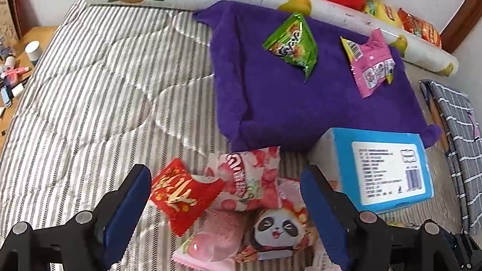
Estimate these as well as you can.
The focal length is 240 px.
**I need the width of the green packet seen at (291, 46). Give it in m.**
Around 0.066 m across.

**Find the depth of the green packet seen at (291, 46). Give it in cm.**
It's 30.3 cm away.

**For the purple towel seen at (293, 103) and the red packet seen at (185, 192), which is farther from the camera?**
That would be the purple towel.

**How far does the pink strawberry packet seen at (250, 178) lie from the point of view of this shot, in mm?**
It's roughly 197 mm from the lens.

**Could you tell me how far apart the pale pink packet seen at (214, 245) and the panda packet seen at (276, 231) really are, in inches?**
Close to 2.0 in.

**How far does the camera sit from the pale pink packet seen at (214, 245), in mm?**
About 173 mm from the camera.

